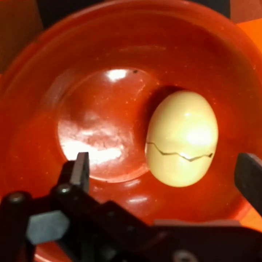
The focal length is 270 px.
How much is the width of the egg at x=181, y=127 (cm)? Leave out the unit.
4.4
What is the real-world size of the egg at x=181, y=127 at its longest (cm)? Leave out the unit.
6.2
